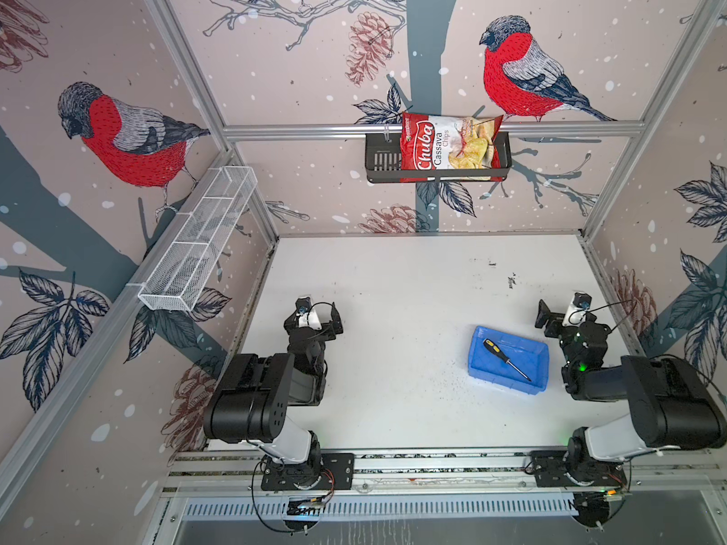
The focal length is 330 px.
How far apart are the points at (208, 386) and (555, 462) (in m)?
0.90
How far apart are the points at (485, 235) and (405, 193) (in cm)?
34.8
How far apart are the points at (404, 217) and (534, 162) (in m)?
0.48
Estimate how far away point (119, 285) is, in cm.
63.9
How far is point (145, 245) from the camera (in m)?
0.71
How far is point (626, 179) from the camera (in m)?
1.05
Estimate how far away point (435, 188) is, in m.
1.14
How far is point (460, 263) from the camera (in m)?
1.15
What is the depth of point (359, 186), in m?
1.12
